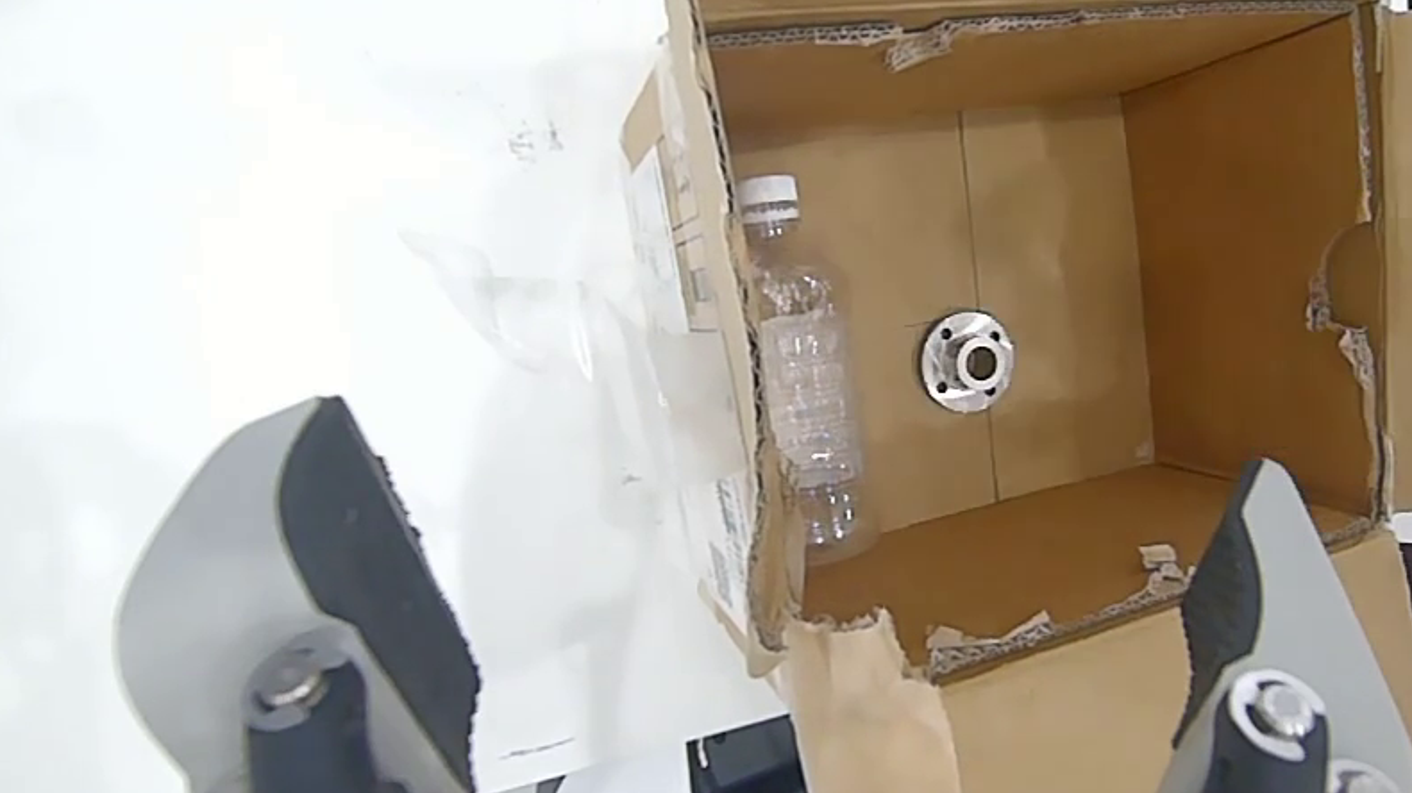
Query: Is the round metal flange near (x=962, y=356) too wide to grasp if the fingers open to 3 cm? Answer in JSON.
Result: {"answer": true}
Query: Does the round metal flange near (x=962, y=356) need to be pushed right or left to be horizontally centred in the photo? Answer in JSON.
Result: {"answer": "left"}
